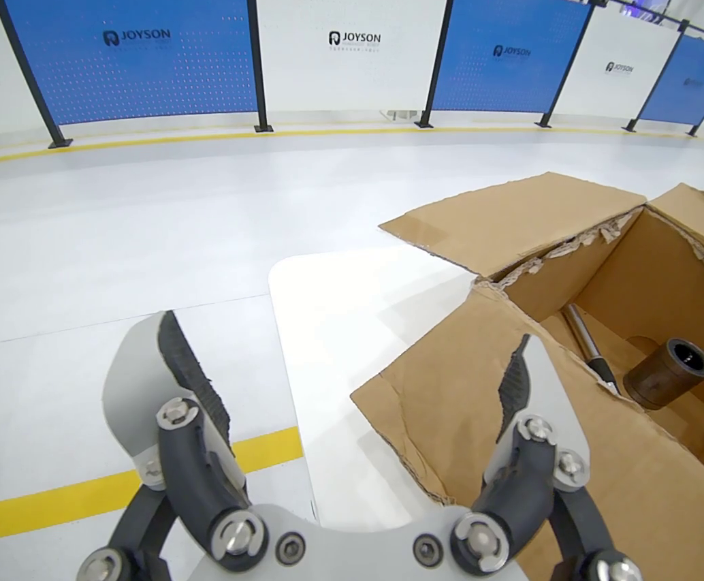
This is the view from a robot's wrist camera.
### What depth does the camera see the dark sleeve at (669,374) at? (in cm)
30.7 cm

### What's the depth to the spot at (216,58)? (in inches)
86.7 in

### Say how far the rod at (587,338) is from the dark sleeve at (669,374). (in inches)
3.6 in

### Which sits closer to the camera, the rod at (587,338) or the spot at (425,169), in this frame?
the rod at (587,338)

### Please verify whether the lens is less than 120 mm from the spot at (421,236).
no

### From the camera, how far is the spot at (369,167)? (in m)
2.282 m

